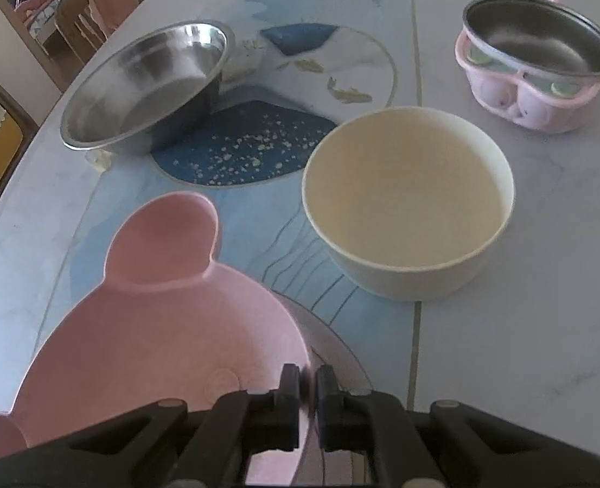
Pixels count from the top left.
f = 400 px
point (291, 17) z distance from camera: 17.4 in
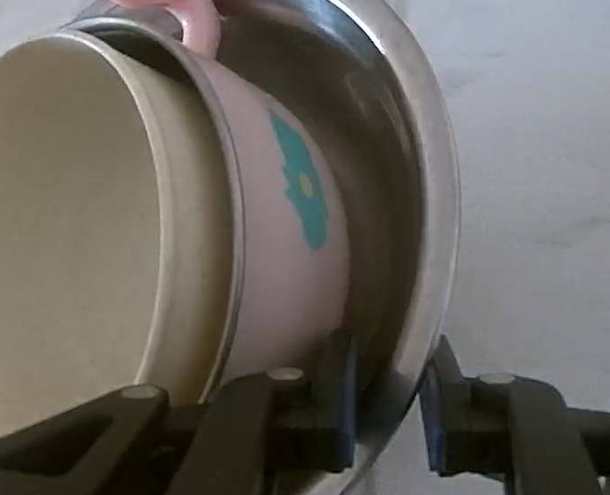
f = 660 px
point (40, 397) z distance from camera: 6.2 in
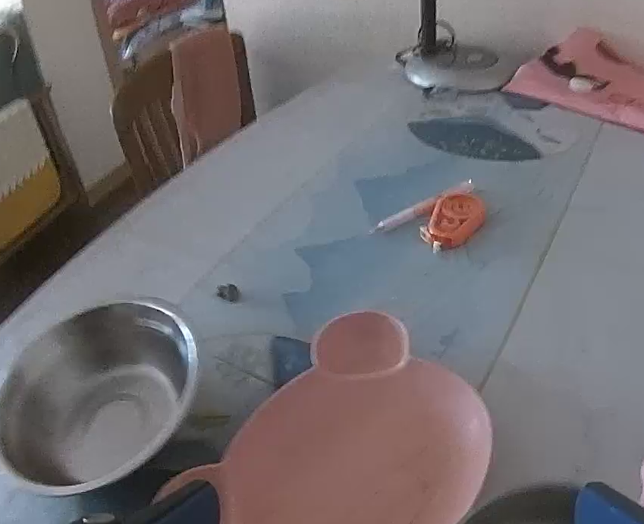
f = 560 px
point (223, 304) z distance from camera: 20.9 in
